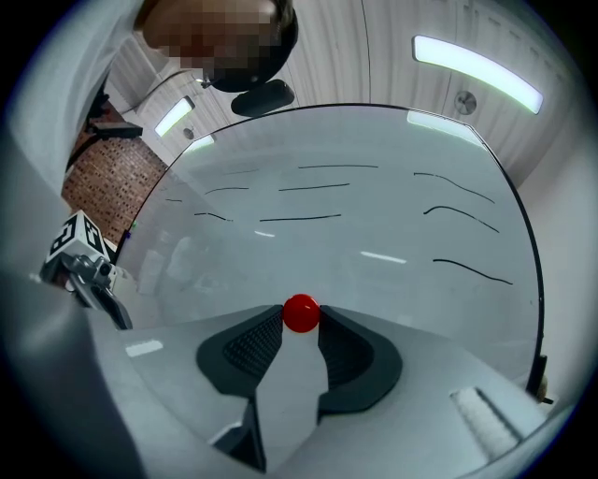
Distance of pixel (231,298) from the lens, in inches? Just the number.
6.4
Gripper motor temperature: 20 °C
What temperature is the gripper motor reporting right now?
The gripper motor is reporting 20 °C.
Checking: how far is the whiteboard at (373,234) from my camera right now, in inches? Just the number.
6.1
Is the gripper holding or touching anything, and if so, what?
A small red ball-like object
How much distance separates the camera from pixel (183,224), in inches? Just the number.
10.3
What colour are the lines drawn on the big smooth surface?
Black
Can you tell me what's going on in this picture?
A wide-angle view from a gripper shows a round red object between its dark fingertips, facing a whiteboard marked with several wavy and straight lines, with ceiling lights and a brick-patterned area beyond.
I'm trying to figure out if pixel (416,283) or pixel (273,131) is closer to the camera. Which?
pixel (416,283)
